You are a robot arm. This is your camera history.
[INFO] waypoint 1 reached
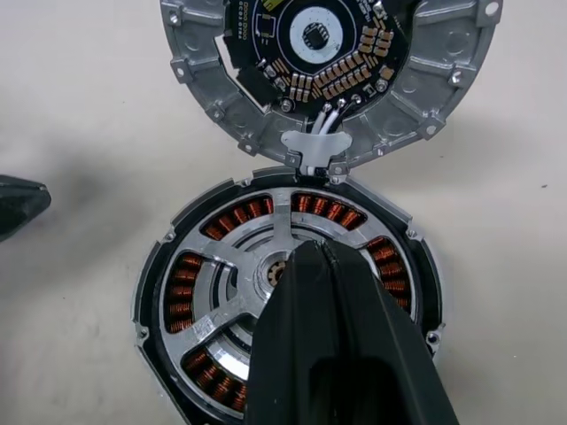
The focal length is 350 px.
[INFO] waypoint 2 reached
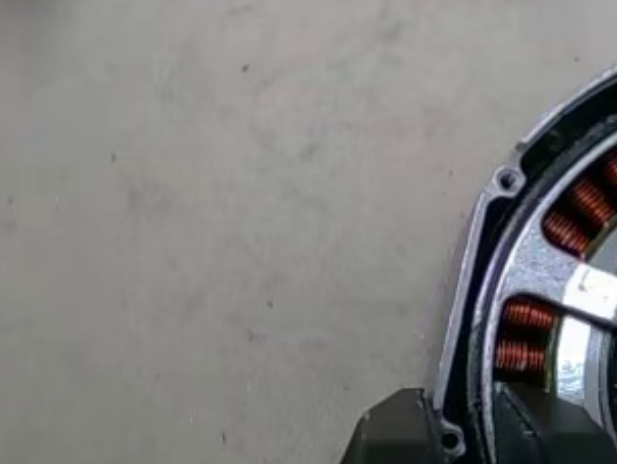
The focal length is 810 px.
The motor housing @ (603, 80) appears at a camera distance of 113 mm.
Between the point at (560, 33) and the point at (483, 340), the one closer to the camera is the point at (483, 340).
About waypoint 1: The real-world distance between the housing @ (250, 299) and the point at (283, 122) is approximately 62 mm.
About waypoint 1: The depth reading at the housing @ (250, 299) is 109 mm.
